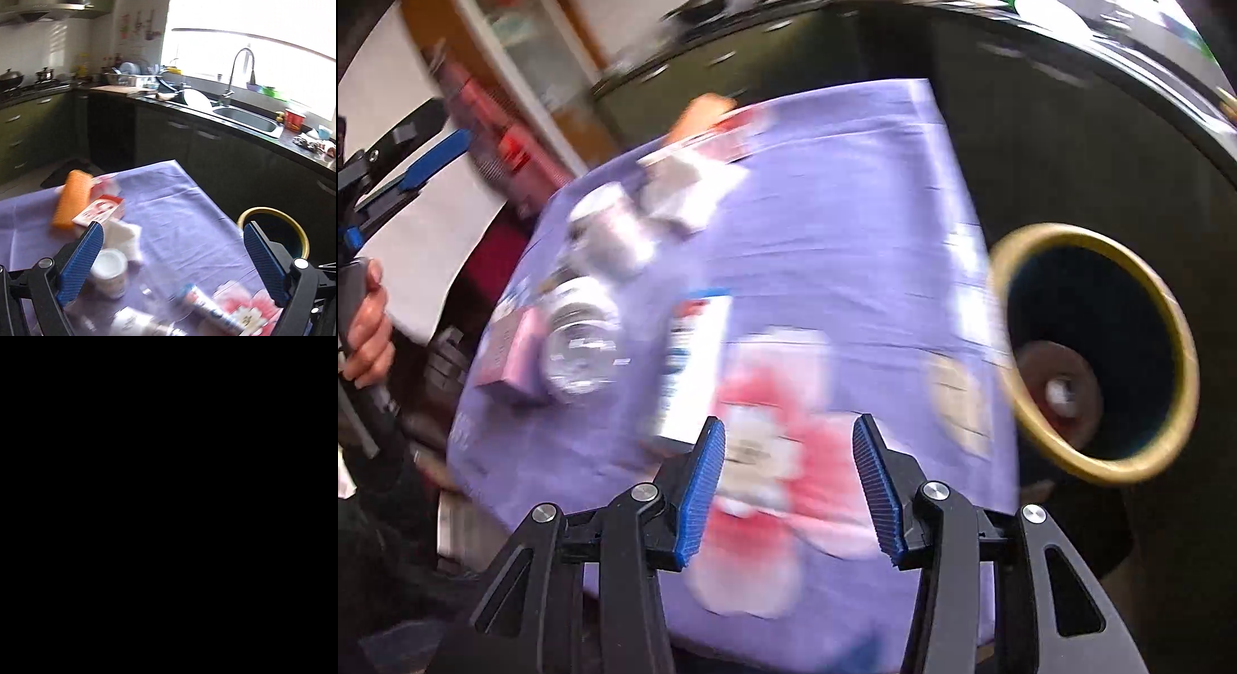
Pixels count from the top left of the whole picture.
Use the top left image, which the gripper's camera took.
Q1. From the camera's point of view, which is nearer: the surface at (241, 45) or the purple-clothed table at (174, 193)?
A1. the purple-clothed table at (174, 193)

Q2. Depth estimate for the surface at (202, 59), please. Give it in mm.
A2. 1383 mm

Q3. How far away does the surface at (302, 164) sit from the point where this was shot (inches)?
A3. 25.4 in

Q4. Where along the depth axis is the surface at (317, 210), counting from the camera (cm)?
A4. 64.4 cm

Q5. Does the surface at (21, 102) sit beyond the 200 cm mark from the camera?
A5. no

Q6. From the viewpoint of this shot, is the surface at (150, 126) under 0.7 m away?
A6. no

